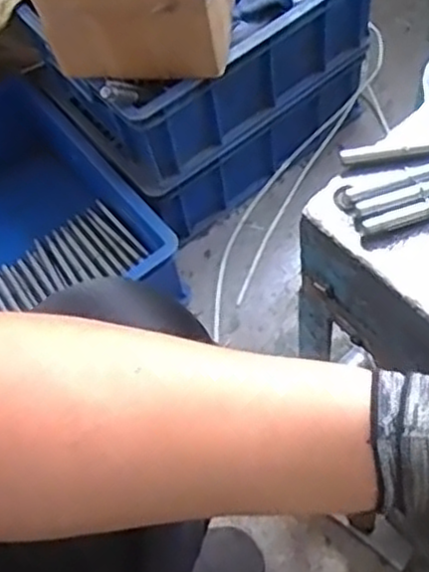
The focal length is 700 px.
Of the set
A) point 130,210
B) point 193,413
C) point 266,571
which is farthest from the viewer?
point 130,210

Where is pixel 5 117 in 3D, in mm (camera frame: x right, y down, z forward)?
(-288, -235, 983)

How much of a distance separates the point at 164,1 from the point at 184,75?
0.338 feet

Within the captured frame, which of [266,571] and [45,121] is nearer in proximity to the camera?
[266,571]

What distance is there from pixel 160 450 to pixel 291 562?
1.811ft

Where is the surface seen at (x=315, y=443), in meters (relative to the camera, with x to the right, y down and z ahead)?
(0.044, 0.067, 0.312)

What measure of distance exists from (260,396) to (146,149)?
585mm

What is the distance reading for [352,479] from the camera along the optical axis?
31.3cm

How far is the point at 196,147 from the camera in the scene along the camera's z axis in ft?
2.897

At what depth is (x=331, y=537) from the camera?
0.811 metres

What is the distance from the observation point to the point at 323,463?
313 mm

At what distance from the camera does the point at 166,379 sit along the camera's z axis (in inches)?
12.96

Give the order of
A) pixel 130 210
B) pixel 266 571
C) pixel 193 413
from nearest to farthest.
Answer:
pixel 193 413 < pixel 266 571 < pixel 130 210

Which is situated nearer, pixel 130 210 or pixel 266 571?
pixel 266 571

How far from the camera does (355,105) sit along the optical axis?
3.282 ft

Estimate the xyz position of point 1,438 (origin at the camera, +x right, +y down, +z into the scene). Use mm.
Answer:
(-90, 63, 322)

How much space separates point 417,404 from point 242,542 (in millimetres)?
550

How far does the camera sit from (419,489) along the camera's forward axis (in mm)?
302

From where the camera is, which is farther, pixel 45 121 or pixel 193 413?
pixel 45 121

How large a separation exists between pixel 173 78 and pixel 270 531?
0.520 meters

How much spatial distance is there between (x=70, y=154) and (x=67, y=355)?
26.80 inches

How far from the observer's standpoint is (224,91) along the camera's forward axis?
2.692 feet

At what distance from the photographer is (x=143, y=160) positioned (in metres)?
0.880
